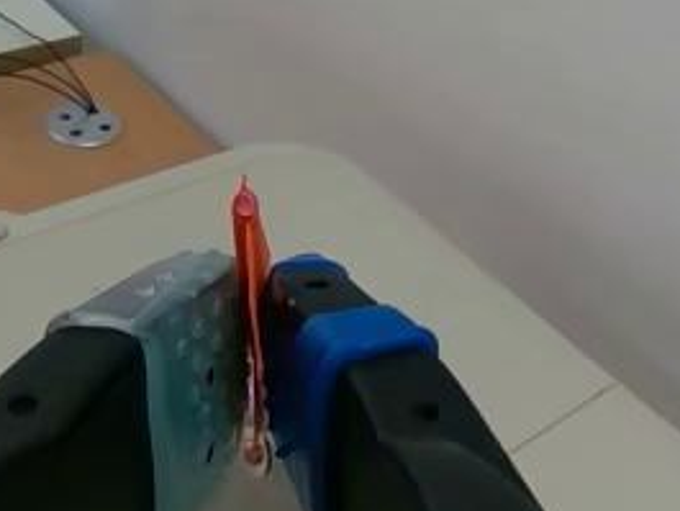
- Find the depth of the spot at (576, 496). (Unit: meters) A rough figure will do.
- 0.48 m
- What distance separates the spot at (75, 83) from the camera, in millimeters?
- 1056 mm
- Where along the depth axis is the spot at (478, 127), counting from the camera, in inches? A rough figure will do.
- 29 in
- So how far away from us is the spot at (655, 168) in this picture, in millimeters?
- 640 mm
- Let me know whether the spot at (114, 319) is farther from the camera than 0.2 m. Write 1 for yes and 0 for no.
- 0
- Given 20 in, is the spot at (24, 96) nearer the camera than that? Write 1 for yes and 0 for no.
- 0
